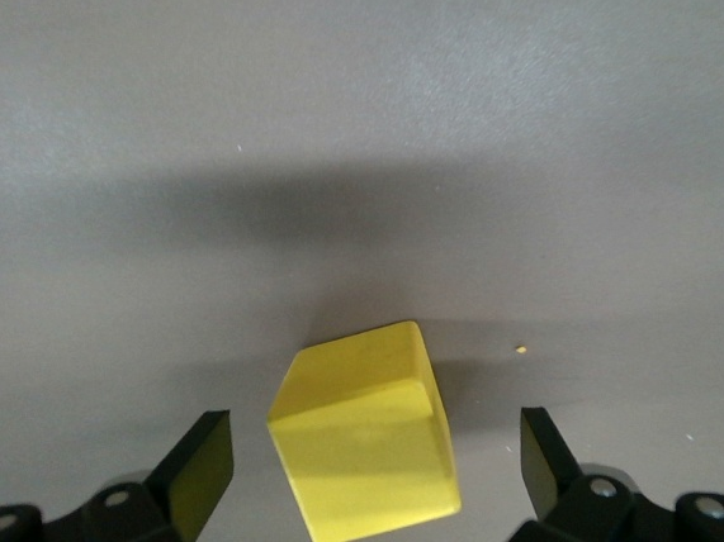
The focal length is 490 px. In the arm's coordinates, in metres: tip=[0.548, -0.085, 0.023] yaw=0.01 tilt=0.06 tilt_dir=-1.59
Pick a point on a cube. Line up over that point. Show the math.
Cube: pixel (367, 434)
Going straight down, the gripper lands at: (376, 418)
Offset right in the picture ≈ -0.002 m
Offset up in the picture ≈ 0.005 m, after correcting for the viewing angle (in raw pixels, the point is below the landing spot)
Picture right, in the arm's axes = (cos(yaw), sin(yaw)) = (cos(0.01), sin(0.01)) = (1.000, 0.010)
Picture up, in the arm's axes = (-sin(yaw), cos(yaw)) = (-0.010, 1.000)
Move = offset right × picture right + offset up × picture up = -0.002 × (1.000, 0.010) + 0.005 × (-0.010, 1.000) = (-0.002, 0.005) m
Goal = tip + move = (0.548, -0.085) + (-0.002, 0.005) = (0.546, -0.080) m
Length of the move = √((-0.002)² + 0.005²) = 0.005 m
Lined up before the move (within 0.02 m)? 0.005 < 0.02, so yes
